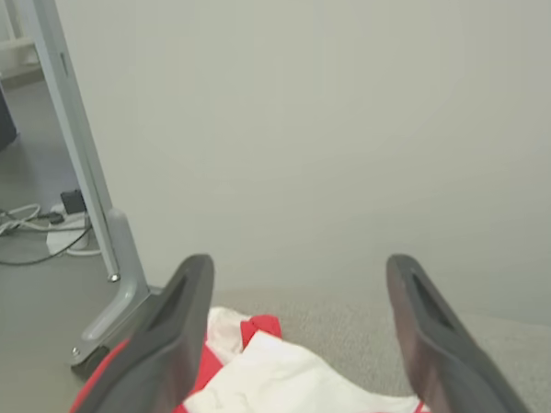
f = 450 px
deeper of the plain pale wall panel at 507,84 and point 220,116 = point 220,116
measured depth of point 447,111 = 0.534m
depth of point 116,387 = 0.070m
